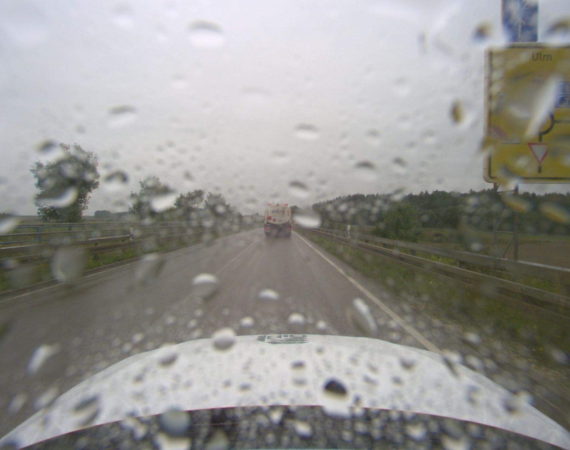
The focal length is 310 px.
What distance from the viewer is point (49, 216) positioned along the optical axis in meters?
18.8

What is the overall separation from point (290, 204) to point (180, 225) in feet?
39.3

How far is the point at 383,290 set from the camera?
654 cm

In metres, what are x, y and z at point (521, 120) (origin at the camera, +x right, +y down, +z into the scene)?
(4.07, -1.78, 5.41)

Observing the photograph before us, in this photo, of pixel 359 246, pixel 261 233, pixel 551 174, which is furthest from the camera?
pixel 261 233

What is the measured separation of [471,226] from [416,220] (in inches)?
626

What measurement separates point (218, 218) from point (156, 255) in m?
46.7

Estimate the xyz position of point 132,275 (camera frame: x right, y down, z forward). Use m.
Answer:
(-6.64, 2.16, 13.30)

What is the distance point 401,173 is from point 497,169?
1.55 metres

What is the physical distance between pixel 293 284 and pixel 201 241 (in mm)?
16494

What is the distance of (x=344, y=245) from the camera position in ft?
42.8

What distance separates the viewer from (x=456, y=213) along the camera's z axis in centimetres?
578

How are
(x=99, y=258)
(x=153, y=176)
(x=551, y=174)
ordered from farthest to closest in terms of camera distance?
(x=153, y=176)
(x=99, y=258)
(x=551, y=174)

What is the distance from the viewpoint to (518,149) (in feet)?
17.8

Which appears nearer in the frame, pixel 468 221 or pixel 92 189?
pixel 468 221

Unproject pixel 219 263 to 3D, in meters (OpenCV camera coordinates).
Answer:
(-2.33, 1.33, 10.95)

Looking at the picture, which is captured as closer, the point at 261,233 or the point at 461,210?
the point at 461,210

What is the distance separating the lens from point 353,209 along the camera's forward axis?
1331 cm

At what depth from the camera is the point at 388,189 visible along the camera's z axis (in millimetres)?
6405

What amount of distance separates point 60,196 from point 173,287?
53.7ft

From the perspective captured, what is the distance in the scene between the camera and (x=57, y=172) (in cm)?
1789

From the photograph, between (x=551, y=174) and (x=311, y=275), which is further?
(x=311, y=275)

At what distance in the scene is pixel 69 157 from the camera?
18744 mm
